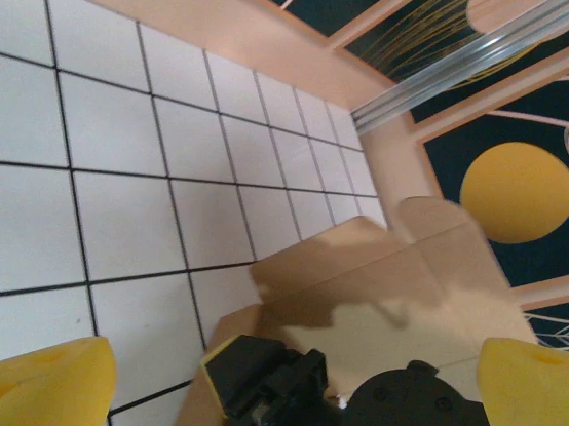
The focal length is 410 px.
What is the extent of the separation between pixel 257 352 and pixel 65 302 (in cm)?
15.3

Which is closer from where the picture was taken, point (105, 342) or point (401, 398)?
point (105, 342)

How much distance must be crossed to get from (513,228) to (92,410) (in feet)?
2.493

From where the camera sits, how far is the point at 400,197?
0.828m

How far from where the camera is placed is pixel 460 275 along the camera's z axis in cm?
32.6

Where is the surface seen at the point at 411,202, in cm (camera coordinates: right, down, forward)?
(9.5, -0.8, 30.2)

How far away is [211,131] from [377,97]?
451mm

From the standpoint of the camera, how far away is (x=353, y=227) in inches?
12.58

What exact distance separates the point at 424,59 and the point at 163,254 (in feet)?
1.949

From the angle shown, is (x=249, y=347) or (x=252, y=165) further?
(x=252, y=165)

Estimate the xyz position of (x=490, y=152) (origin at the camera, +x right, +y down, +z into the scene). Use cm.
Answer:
(37.4, -11.0, 72.9)

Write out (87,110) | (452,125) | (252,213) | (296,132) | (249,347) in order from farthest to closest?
(452,125) > (296,132) > (252,213) > (87,110) > (249,347)

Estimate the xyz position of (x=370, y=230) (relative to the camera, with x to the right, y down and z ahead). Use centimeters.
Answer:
(6.7, 1.4, 31.8)

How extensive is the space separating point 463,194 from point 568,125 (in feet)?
0.649

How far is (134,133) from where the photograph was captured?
0.412 meters

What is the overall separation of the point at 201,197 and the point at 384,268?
0.221 meters

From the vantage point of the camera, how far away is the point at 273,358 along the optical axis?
284 millimetres

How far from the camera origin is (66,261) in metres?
0.320

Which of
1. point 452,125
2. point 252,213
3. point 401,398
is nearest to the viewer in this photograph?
point 401,398

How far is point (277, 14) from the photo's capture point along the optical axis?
1.715 feet

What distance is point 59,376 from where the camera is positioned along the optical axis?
74 mm

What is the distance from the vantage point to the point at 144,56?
0.460 m

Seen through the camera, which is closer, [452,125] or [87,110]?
[87,110]
